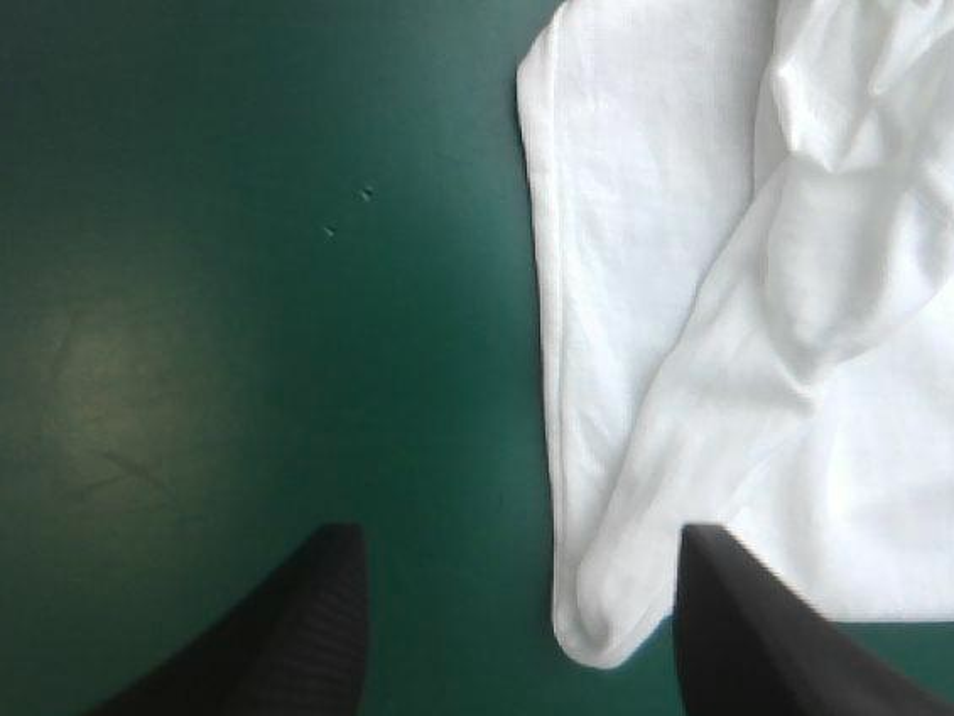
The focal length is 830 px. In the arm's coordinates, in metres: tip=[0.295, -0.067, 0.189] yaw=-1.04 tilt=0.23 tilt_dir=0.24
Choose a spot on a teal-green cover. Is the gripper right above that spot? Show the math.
Teal-green cover: at (191, 338)
Where the gripper would land: (497, 421)
Error right in the picture ~ -0.079 m
Error up in the picture ~ 0.025 m
Picture right, in the arm's axes = (cos(yaw), sin(yaw)) = (cos(-1.04), sin(-1.04)) = (0.506, -0.862)
Picture up, in the arm's axes = (-sin(yaw), cos(yaw)) = (0.862, 0.506)
Move = error right * picture right + error up * picture up = -0.079 * (0.506, -0.862) + 0.025 * (0.862, 0.506) = (-0.018, 0.081) m
New position = tip + move = (0.295, -0.067) + (-0.018, 0.081) = (0.277, 0.014) m
Distance to move = sqrt((-0.018)**2 + 0.081**2) = 0.083 m
Lined up (within 0.02 m)? 0.083 >= 0.02, so no
